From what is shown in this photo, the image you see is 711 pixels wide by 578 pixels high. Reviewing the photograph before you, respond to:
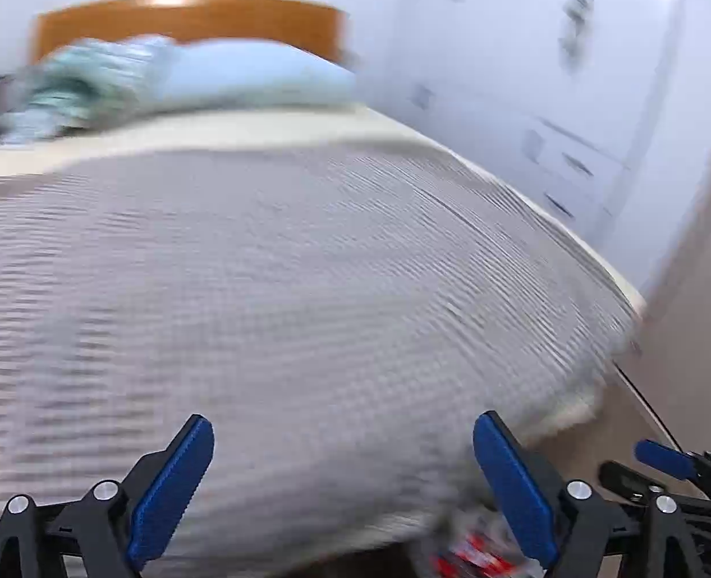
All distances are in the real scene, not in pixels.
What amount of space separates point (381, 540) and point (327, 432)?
0.12 m

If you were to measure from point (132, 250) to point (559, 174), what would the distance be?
1.46m

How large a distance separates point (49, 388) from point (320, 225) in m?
0.39

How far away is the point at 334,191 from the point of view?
1.986 feet

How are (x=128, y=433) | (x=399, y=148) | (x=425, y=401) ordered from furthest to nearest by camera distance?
(x=399, y=148)
(x=425, y=401)
(x=128, y=433)

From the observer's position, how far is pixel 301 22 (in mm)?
1543

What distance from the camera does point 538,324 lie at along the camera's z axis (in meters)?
0.41

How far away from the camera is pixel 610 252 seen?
1.08 m

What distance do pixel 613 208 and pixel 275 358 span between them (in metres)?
1.34

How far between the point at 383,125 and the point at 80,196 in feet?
3.60

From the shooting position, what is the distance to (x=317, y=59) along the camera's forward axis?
4.073ft

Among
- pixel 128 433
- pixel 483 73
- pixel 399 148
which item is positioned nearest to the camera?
pixel 128 433

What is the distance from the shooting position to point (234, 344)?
0.27 m

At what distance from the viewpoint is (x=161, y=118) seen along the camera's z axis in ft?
3.12

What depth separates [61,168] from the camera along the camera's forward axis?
0.52m

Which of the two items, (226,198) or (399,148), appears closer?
(226,198)

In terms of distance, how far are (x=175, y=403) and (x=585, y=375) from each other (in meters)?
0.47

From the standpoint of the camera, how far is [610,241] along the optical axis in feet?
3.53

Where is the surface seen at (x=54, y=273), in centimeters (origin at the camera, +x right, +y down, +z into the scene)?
(-32.2, -2.7, 27.9)

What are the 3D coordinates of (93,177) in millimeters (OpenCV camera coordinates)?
(-477, -221, 499)

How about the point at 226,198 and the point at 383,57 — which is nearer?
the point at 226,198

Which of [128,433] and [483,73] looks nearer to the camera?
[128,433]

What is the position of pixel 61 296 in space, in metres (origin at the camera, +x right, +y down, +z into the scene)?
(-0.284, -0.001, 0.255)
